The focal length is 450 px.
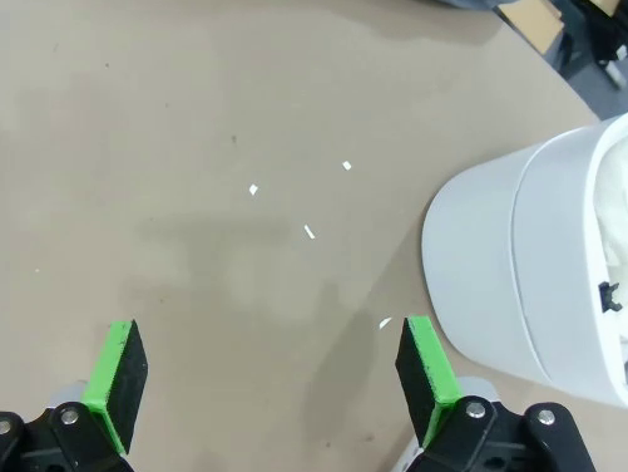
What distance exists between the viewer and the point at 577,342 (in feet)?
0.510

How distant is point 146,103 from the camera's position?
0.779 feet

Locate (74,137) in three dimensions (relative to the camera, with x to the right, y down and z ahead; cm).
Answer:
(-13.4, -5.4, 22.7)

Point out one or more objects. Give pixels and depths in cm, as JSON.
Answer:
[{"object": "round white plastic bin", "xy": [513, 274], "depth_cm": 18.5}]

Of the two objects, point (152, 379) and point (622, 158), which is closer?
point (622, 158)

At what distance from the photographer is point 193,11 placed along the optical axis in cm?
24.6

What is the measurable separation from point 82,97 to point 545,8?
1.084 meters

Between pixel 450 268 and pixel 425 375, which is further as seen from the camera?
pixel 450 268

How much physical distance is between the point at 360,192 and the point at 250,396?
13.2cm

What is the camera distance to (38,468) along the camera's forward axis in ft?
0.270

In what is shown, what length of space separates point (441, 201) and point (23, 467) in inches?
9.57

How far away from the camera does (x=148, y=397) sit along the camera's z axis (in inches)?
9.05

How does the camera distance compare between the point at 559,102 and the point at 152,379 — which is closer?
the point at 152,379

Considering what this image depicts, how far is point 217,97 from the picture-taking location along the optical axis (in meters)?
0.247

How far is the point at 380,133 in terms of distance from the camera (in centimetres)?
27.0

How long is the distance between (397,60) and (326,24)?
0.052m

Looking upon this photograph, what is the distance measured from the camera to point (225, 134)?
0.812 feet

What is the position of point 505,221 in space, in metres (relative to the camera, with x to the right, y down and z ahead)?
(0.085, -0.006, 0.191)
